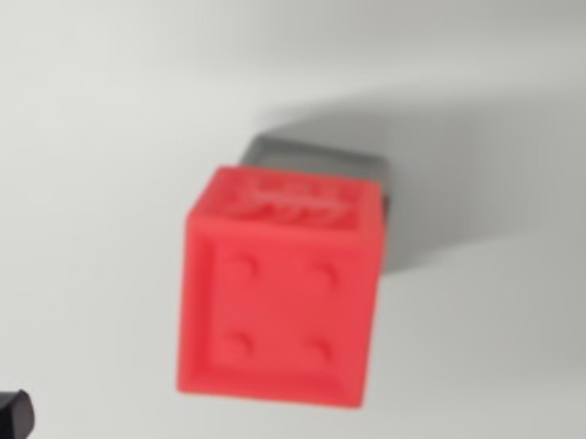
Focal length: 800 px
Say which is nearer to the lens: the spot at pixel [545, 196] or the spot at pixel [278, 302].
=> the spot at pixel [278, 302]
Say which is nearer to the lens: the spot at pixel [275, 245] or the spot at pixel [575, 92].
=> the spot at pixel [275, 245]
Check whether the distance from the camera to the spot at pixel [534, 152] is below 13 centimetres. Yes or no?
=> no
Where along the depth axis is the spot at pixel [139, 71], counting from the camera (centimeters)?
=> 31.5 centimetres
So how far away from us is the spot at pixel [570, 133] in this picture (centimeters)?
=> 30.7 centimetres
Estimate the distance that separates the spot at pixel [275, 245] and the spot at pixel [139, 71]. Give it in centimeters.
=> 12.6 centimetres
